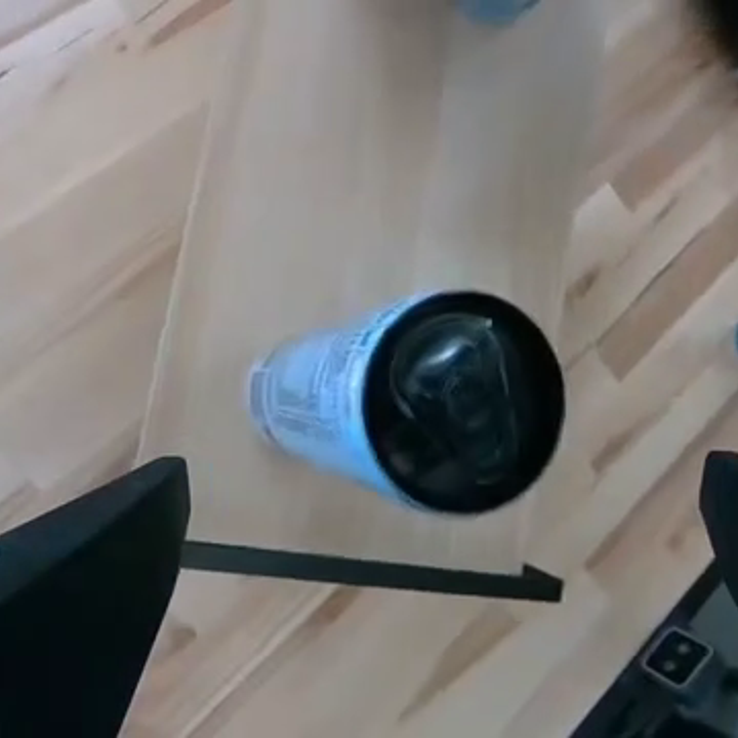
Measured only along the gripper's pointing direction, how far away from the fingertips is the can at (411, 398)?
approximately 1.9 inches
